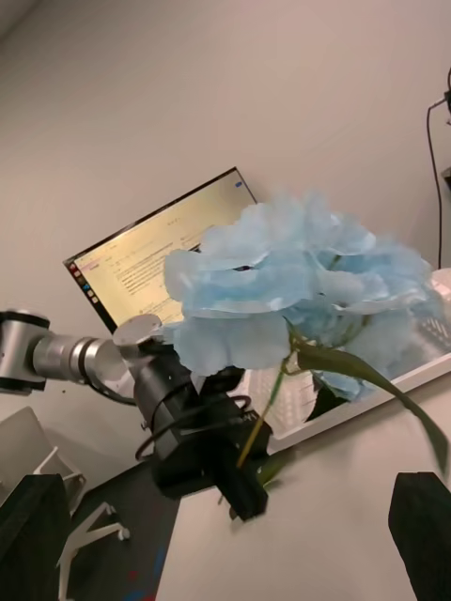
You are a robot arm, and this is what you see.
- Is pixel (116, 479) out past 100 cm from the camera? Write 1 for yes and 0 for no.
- 1
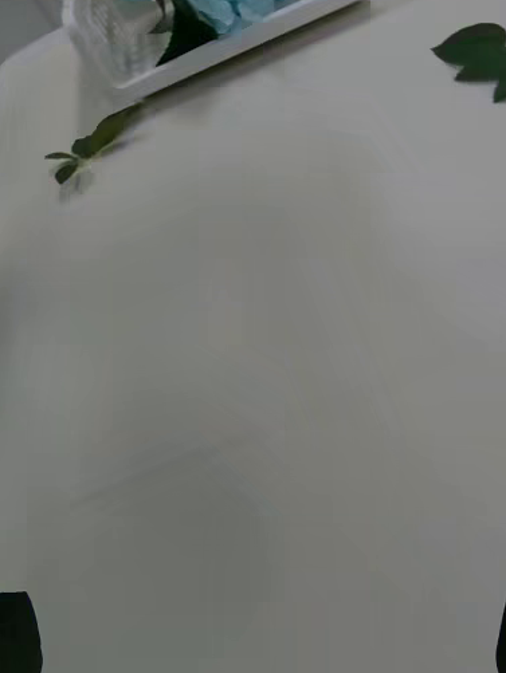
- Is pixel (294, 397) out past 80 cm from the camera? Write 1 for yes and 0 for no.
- 0
